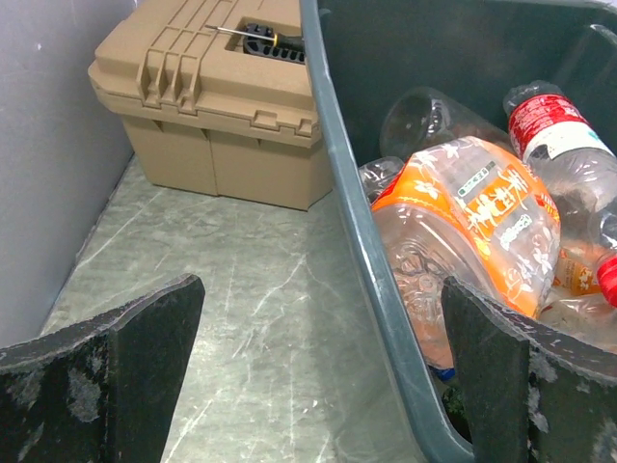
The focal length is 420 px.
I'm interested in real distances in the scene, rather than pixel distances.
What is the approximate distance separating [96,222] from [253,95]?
298mm

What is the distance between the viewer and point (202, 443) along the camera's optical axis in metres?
0.423

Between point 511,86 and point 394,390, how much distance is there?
329 millimetres

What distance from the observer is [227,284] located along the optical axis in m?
0.532

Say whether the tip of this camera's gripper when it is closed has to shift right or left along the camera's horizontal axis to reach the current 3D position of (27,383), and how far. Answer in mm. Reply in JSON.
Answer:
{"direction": "left", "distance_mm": 49}

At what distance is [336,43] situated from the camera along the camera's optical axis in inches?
12.39

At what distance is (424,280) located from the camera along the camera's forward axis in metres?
0.202

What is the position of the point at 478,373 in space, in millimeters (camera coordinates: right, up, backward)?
(45, -37, -106)

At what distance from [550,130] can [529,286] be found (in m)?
0.148

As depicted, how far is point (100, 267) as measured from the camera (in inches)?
20.99

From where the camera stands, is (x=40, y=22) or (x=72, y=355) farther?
(x=40, y=22)

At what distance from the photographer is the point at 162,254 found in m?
0.550

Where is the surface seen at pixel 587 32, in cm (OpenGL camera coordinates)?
(23.4, 16.7, -33.1)

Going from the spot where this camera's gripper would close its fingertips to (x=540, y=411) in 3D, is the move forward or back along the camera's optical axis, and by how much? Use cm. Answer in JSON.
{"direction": "back", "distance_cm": 7.6}

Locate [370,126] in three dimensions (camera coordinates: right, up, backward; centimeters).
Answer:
(5.6, 9.4, -37.0)

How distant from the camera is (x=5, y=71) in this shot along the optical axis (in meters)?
0.417

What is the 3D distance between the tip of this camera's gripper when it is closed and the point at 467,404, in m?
0.061

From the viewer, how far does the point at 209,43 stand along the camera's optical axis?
1.497 feet

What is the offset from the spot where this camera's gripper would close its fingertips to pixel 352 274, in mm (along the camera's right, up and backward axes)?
(54, -39, -403)

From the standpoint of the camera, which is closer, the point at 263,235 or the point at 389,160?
the point at 389,160

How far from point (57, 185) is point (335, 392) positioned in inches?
15.90

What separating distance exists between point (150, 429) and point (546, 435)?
0.095 metres

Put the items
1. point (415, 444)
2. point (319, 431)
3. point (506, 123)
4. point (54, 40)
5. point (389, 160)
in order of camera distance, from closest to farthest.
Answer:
point (415, 444) → point (389, 160) → point (506, 123) → point (319, 431) → point (54, 40)

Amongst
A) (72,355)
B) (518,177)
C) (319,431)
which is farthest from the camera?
(319,431)

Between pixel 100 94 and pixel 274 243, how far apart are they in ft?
0.872

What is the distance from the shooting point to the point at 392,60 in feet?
1.086

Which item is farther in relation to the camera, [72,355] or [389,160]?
[389,160]
